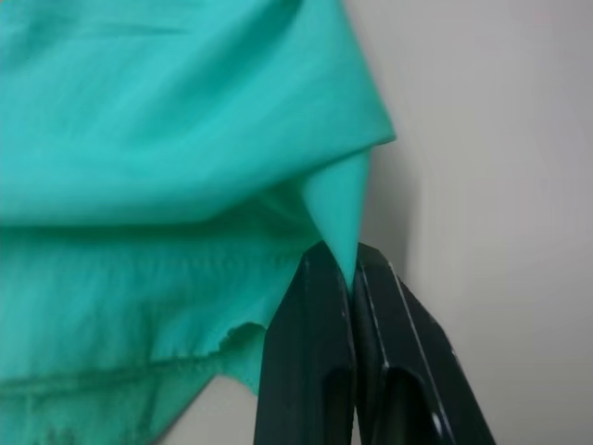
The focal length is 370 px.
Point (170,305) has a depth from the camera of 3 in.
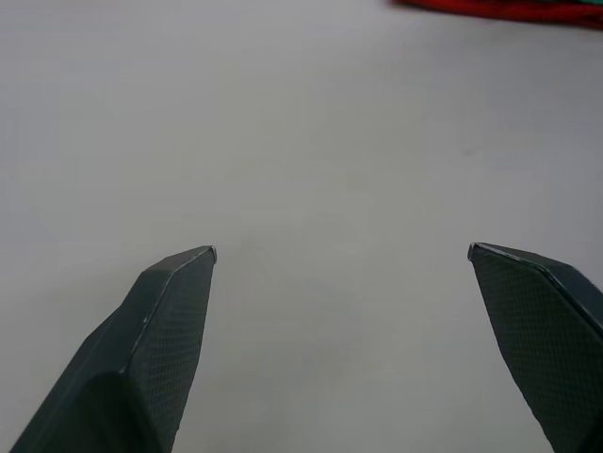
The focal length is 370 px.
Point (142,275) has a depth from the camera of 3 in.
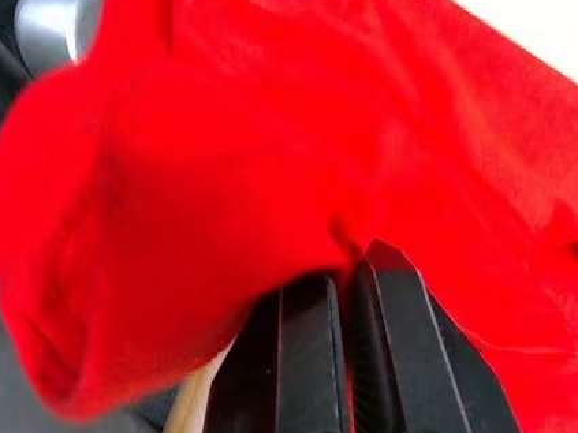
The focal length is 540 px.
Point (314,226) has a depth from the camera of 3 in.
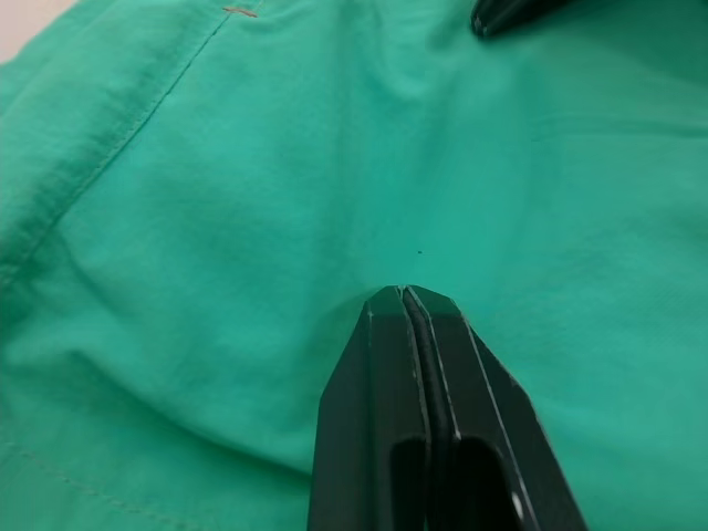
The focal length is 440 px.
Point (461,63) has a depth from the camera of 5 in.
